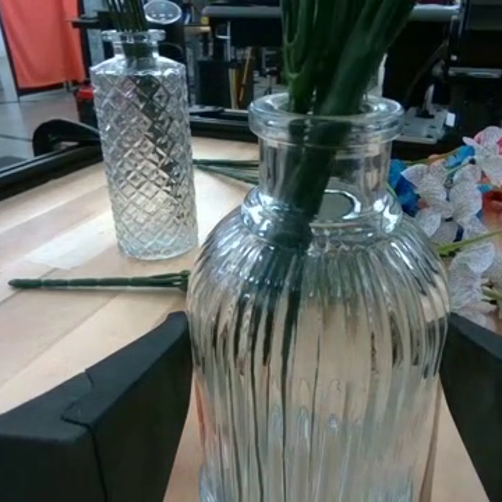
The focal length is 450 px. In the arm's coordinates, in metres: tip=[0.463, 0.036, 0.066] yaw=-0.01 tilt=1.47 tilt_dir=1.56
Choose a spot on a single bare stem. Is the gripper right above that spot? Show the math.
Single bare stem: pixel (98, 283)
Spot straight below the gripper: below the picture
Gap right in the picture ≈ -0.111 m
Gap up in the picture ≈ 0.137 m
Picture right, in the arm's axes = (cos(yaw), sin(yaw)) = (cos(-0.01), sin(-0.01)) = (1.000, -0.010)
Picture up, in the arm's axes = (-sin(yaw), cos(yaw)) = (0.010, 1.000)
Move = gap right · picture right + gap up · picture up = -0.111 · (1.000, -0.010) + 0.137 · (0.010, 1.000) = (-0.110, 0.138) m
Goal = tip + move = (0.463, 0.036) + (-0.110, 0.138) = (0.353, 0.174) m
Distance to move = √((-0.110)² + 0.138²) = 0.176 m
Lined up (within 0.02 m)? 0.176 ≥ 0.02, so no
